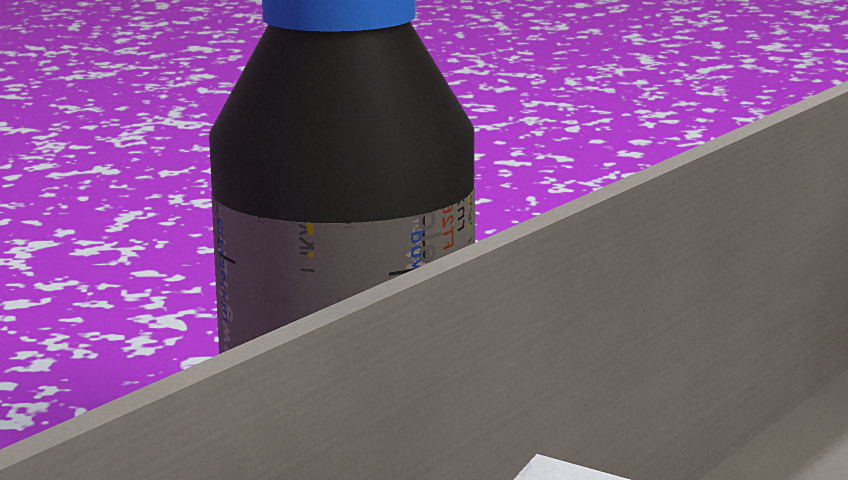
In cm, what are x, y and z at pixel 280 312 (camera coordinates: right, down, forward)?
(-2.8, 1.4, 34.3)

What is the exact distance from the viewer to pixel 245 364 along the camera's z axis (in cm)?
25.2

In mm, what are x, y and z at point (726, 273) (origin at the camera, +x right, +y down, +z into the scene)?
(64, 7, 376)

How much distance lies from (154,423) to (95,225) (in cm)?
34.9

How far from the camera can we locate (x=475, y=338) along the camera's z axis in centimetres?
30.0

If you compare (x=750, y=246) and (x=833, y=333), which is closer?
(x=750, y=246)

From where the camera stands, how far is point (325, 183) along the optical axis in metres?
0.333

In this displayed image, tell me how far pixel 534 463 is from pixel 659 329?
9.2 centimetres

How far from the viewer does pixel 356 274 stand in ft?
1.111

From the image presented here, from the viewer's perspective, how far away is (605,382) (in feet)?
1.115

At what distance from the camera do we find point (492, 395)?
0.307m

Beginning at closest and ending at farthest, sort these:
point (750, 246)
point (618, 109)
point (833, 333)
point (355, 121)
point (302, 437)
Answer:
point (302, 437), point (355, 121), point (750, 246), point (833, 333), point (618, 109)

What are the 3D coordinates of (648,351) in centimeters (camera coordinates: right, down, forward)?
(4.4, 2.2, 35.2)

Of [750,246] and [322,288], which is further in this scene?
[750,246]

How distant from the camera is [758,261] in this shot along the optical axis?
1.273 feet

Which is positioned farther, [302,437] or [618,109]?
[618,109]

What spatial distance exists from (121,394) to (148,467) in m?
0.204

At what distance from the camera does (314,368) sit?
0.869ft

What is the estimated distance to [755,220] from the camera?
0.383 meters

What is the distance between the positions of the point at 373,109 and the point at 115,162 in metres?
0.337

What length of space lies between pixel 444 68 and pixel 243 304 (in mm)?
473

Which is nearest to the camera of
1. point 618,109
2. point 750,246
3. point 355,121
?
point 355,121

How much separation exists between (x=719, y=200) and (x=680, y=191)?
18 millimetres
